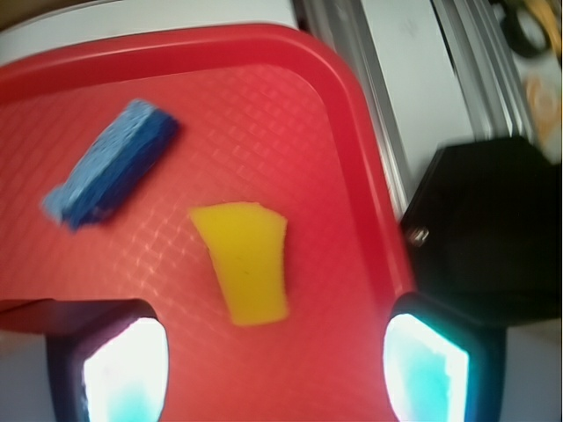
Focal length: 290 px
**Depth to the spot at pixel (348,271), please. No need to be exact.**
From the lens, the spot at pixel (348,271) is about 16 centimetres away.

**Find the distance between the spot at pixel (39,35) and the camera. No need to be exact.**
The distance from the camera to the spot at pixel (39,35) is 16 centimetres.

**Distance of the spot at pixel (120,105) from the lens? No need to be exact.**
The distance between the lens and the spot at pixel (120,105) is 16 centimetres.

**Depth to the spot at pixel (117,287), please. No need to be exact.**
The depth of the spot at pixel (117,287) is 14 centimetres.

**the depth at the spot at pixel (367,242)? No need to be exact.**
Measured from the camera, the spot at pixel (367,242) is 16 centimetres away.

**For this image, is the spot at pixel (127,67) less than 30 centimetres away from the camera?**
Yes.

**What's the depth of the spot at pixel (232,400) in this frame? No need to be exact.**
The spot at pixel (232,400) lies at roughly 14 centimetres from the camera.

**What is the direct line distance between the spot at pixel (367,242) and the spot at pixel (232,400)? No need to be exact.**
The estimated distance from the spot at pixel (232,400) to the spot at pixel (367,242) is 11 centimetres.

